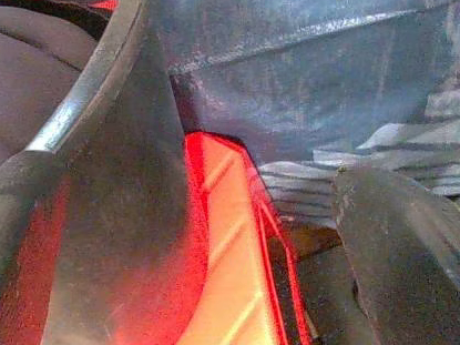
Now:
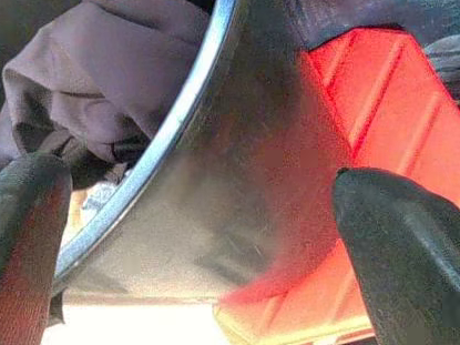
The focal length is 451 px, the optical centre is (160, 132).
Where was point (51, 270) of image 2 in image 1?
on the gripper
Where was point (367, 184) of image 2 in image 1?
on the gripper
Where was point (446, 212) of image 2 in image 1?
on the gripper
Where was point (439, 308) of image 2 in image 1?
on the gripper
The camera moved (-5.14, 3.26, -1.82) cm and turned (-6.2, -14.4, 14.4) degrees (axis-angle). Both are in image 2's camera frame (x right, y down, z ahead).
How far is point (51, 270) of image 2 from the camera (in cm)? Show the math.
Same point in image 1: it moves with the camera, so can't triangulate
Estimated depth ≈ 8.9 cm
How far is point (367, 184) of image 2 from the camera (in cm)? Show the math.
Same point in image 1: it moves with the camera, so can't triangulate
Estimated depth ≈ 8.8 cm
